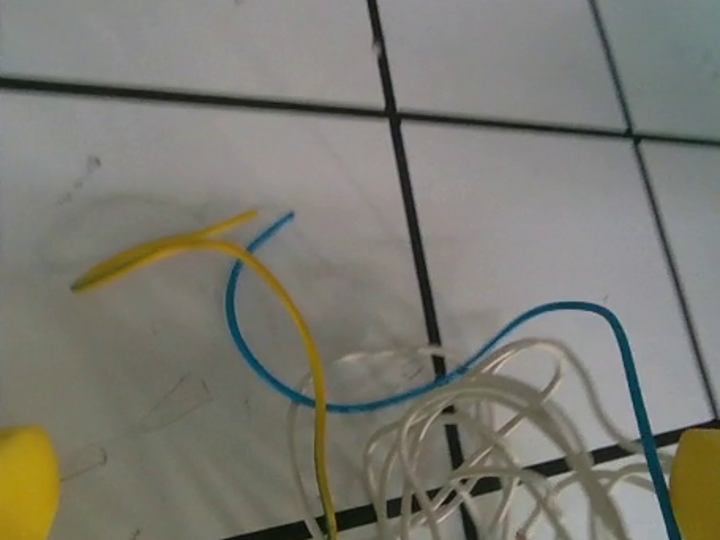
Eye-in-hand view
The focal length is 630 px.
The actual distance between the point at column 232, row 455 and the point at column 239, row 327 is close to twenty-seven millimetres.
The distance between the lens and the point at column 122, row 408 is one hundred twenty-five millimetres.
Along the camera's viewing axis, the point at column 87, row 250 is one hundred twenty-nine millimetres out.
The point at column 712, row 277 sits two hundred nineteen millimetres from the camera.
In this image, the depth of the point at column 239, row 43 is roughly one hundred fifty-eight millimetres.
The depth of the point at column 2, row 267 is one hundred twenty-one millimetres.
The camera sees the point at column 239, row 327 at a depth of one hundred thirty-nine millimetres.
